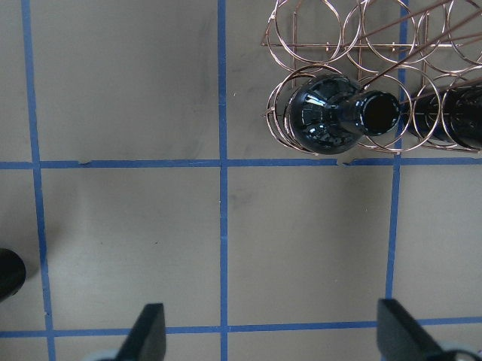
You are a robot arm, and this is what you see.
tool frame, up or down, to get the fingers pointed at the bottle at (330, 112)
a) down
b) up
b)
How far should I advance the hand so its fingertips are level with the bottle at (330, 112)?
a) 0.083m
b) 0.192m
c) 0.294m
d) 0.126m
d)
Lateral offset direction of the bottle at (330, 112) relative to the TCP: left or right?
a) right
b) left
a)
